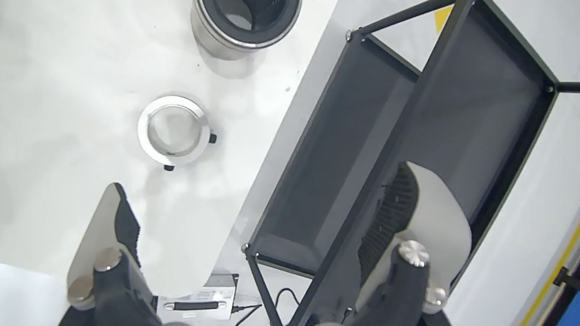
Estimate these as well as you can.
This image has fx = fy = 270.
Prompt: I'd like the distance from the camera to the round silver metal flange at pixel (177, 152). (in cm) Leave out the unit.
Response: 20.1

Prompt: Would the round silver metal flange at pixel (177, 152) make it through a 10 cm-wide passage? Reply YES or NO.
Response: YES

